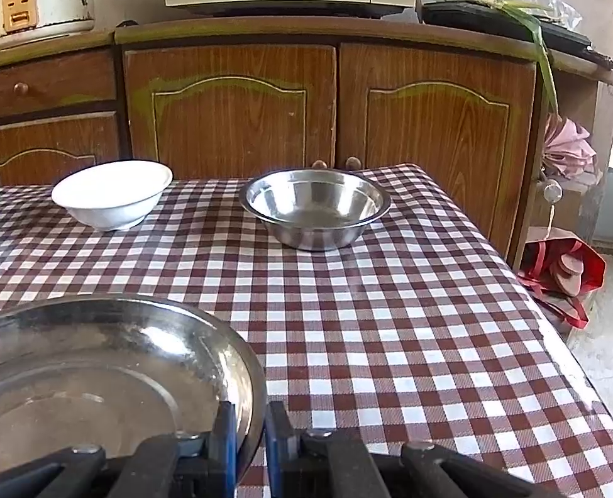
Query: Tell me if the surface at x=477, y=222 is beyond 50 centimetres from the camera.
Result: yes
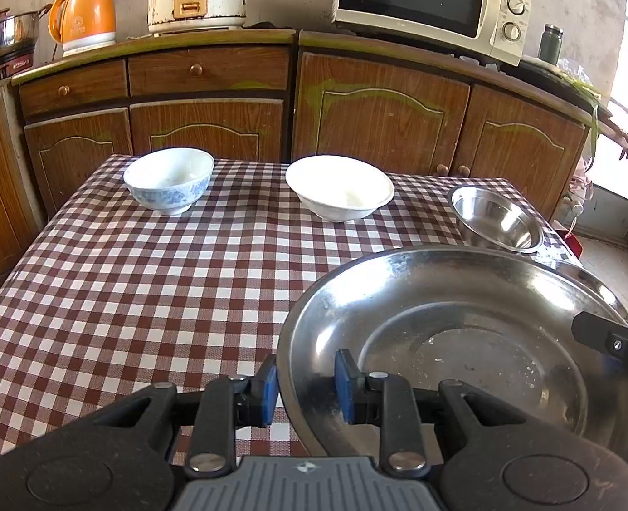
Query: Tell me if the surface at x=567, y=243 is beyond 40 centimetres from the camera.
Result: yes
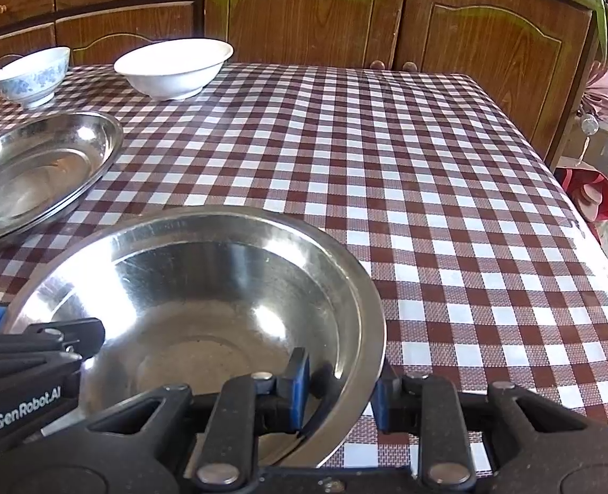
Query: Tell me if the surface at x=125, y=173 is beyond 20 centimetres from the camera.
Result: yes
